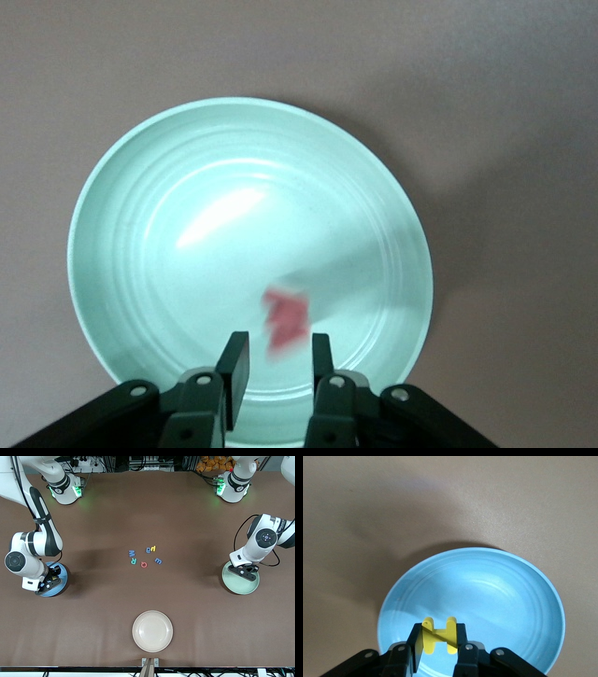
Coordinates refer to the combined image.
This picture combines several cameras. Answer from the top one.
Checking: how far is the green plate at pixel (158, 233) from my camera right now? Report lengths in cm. Close to 21.5 cm.
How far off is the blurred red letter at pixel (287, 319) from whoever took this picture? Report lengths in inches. Estimated at 8.5 in.
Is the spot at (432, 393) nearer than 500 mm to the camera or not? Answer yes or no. Yes
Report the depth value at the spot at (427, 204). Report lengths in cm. Estimated at 19.6 cm.
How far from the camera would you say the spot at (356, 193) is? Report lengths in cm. That's 18.9 cm.
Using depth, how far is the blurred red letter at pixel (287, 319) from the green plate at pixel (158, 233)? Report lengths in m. Somewhere around 0.092 m.
